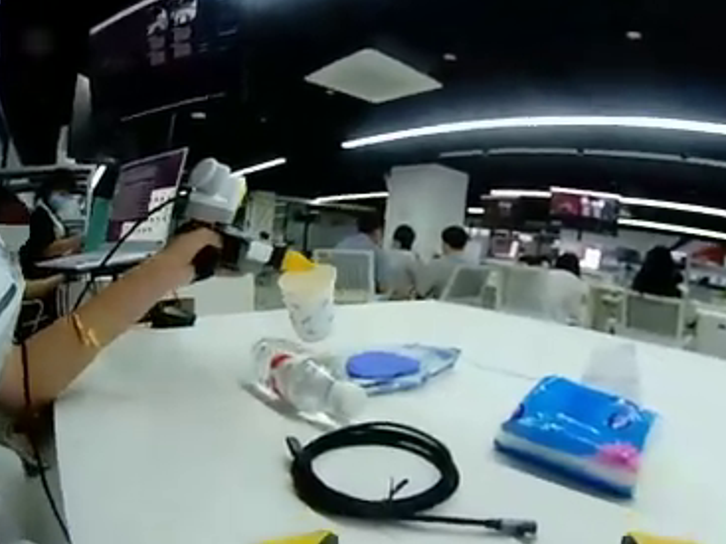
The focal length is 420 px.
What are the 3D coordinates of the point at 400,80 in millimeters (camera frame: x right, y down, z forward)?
(249, -1779, 3600)

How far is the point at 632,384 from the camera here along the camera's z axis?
0.967ft

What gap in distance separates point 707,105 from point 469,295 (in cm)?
283.9

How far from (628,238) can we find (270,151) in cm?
467.2

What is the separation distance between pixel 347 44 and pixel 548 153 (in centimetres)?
276.0

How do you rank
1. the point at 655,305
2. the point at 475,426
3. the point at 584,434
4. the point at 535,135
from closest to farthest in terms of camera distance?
the point at 584,434 → the point at 475,426 → the point at 655,305 → the point at 535,135

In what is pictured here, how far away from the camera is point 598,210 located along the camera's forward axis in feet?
10.25

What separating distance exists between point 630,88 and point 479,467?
3872mm

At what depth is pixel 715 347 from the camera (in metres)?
2.07

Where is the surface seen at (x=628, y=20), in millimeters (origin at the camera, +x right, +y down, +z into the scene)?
(1604, -1849, 2088)

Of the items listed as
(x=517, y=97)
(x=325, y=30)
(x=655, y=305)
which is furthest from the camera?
(x=517, y=97)

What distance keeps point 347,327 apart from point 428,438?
1.835 feet

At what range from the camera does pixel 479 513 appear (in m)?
0.24

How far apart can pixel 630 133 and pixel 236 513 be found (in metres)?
4.86

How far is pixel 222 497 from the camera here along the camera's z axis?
0.26 m

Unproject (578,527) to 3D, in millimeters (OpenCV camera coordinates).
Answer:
(139, 169, 215)

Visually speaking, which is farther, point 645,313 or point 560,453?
point 645,313

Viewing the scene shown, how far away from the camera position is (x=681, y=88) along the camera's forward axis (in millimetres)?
2573

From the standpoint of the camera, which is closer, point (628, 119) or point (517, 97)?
point (628, 119)

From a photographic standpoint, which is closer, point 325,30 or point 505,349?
point 505,349

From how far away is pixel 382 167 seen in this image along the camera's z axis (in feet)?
16.96

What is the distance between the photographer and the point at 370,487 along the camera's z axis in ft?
0.92

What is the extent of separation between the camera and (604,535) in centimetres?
20.2
